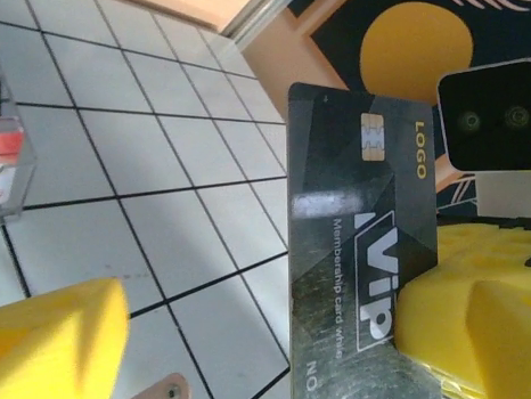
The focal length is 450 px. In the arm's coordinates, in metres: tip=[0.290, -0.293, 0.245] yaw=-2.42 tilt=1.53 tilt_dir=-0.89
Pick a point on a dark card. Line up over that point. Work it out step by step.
Dark card: pixel (362, 224)
Where the gripper would land: (295, 302)
Gap right in the picture ≈ 0.005 m
Gap up in the picture ≈ 0.014 m
Picture right, in the arm's axes = (cos(yaw), sin(yaw)) = (cos(-2.42), sin(-2.42)) = (-0.751, -0.661)
Picture up, in the arm's axes = (-sin(yaw), cos(yaw)) = (0.661, -0.751)
Move = gap right × picture right + gap up × picture up = 0.005 × (-0.751, -0.661) + 0.014 × (0.661, -0.751) = (0.005, -0.014) m
Goal = tip + move = (0.290, -0.293) + (0.005, -0.014) = (0.295, -0.307) m
Distance to move = √(0.005² + (-0.014)²) = 0.015 m
Lined up to begin with (within 0.02 m)? 0.015 < 0.02, so yes
